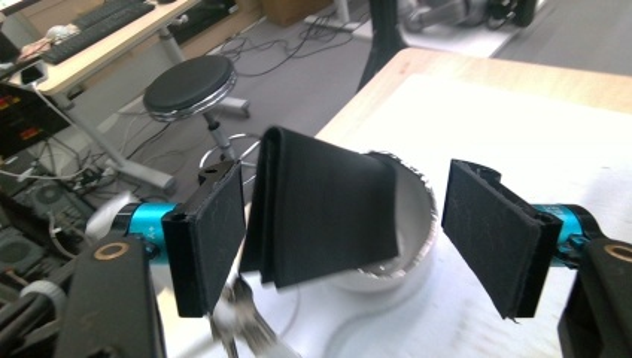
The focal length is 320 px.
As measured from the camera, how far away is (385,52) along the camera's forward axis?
1015 mm

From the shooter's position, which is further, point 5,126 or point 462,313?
point 5,126

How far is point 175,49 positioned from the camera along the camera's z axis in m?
1.627

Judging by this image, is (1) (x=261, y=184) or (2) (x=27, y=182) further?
(2) (x=27, y=182)

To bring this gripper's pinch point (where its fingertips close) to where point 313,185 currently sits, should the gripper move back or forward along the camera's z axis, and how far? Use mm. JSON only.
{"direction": "forward", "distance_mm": 98}

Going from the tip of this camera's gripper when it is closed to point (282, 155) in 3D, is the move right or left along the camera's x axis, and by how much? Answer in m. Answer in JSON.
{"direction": "left", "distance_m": 0.029}

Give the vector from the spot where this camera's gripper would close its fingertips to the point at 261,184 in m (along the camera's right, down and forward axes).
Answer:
(-0.041, -0.005, 0.071)

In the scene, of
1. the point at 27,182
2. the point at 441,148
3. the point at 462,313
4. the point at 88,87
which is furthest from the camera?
the point at 88,87

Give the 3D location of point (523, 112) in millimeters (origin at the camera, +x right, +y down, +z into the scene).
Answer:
(294, -94, 456)

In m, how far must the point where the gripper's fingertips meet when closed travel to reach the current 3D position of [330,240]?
0.122

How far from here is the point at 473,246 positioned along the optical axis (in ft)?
0.308

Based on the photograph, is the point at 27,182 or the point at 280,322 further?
the point at 27,182

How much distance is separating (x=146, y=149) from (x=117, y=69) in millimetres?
449

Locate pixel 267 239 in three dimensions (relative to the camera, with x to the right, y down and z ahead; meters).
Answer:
(-0.028, 0.035, 0.186)

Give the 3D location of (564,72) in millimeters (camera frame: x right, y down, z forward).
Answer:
(389, -167, 503)

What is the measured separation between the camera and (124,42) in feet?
3.710

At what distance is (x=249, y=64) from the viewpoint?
216.9 centimetres

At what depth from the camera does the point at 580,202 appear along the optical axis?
1.149 feet

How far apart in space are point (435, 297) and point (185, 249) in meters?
0.309

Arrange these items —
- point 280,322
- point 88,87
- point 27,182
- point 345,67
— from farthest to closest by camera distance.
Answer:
point 345,67
point 88,87
point 27,182
point 280,322

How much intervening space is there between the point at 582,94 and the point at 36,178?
167.2cm

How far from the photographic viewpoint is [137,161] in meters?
1.739

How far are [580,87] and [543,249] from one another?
546mm

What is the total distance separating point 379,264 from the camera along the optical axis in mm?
289

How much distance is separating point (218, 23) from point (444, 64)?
2278 mm

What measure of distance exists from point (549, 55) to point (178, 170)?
75.10 inches

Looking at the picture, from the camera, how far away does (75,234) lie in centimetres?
135.5
